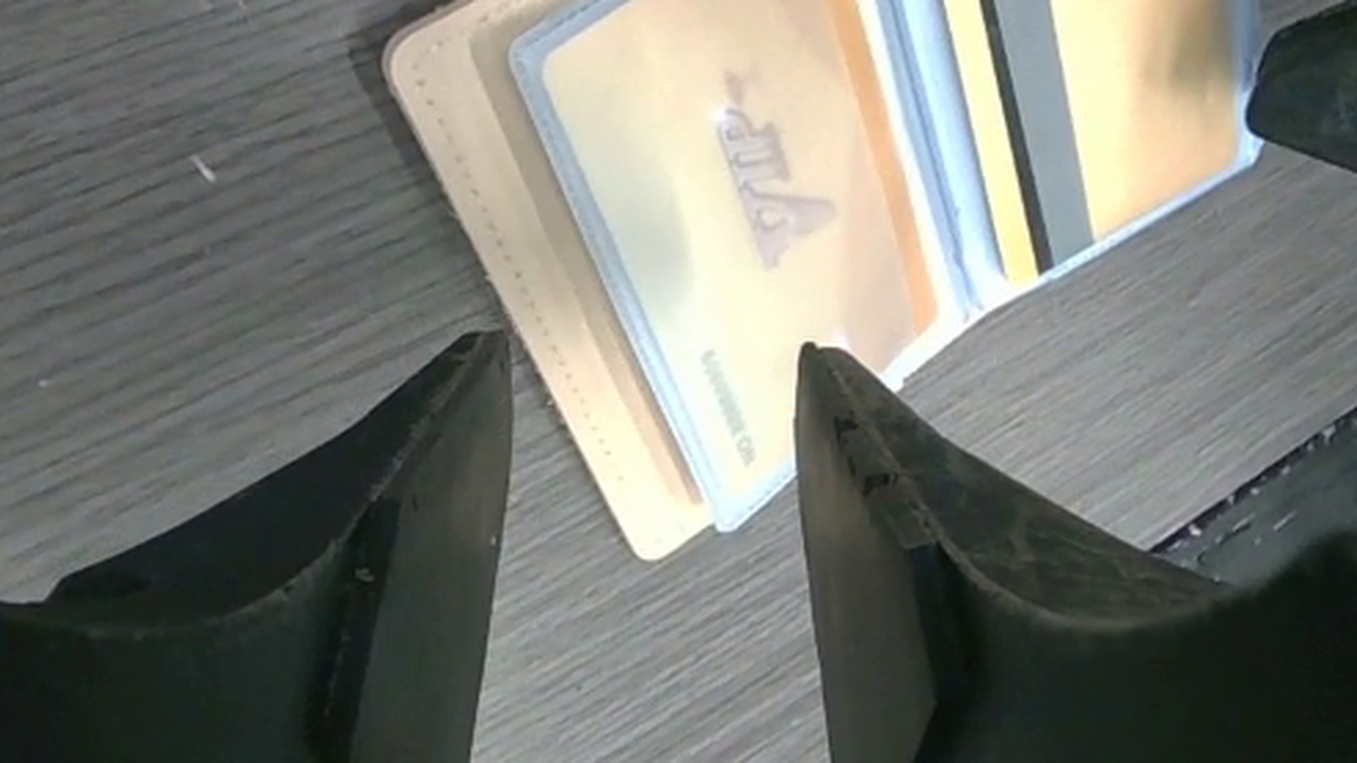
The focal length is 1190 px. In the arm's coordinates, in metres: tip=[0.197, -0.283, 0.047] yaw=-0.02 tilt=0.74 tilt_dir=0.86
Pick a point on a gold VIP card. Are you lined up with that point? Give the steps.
Gold VIP card: at (706, 92)
Going straight down, the gripper lands at: (540, 285)
Gap right in the image ≈ 0.026 m
Gap up in the image ≈ 0.027 m
Image right, in the arm's axes = (cos(yaw), sin(yaw)) = (cos(-0.02), sin(-0.02)) = (1.000, -0.020)
Image up, in the arm's axes = (-sin(yaw), cos(yaw)) = (0.020, 1.000)
Move = gap right · image right + gap up · image up = 0.026 · (1.000, -0.020) + 0.027 · (0.020, 1.000) = (0.027, 0.026) m
Target = tip + move = (0.197, -0.283) + (0.027, 0.026) = (0.224, -0.257) m
Distance to move = √(0.027² + 0.026²) = 0.037 m
Lined up (within 0.02 m)? 0.037 ≥ 0.02, so no
